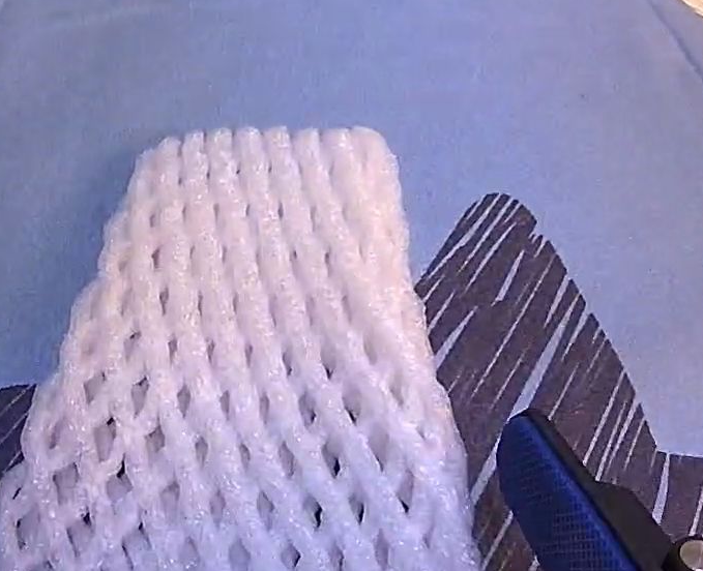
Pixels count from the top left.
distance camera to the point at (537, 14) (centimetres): 21.4
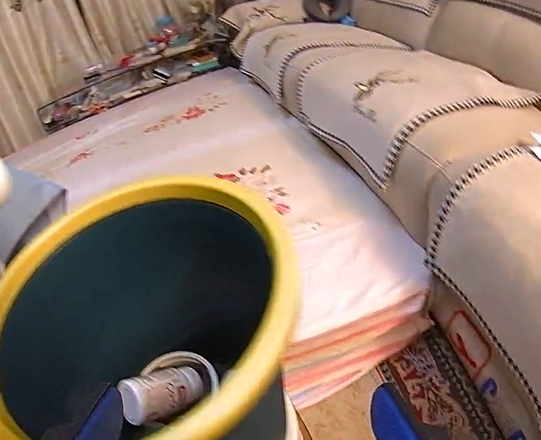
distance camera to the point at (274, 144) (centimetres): 135.0
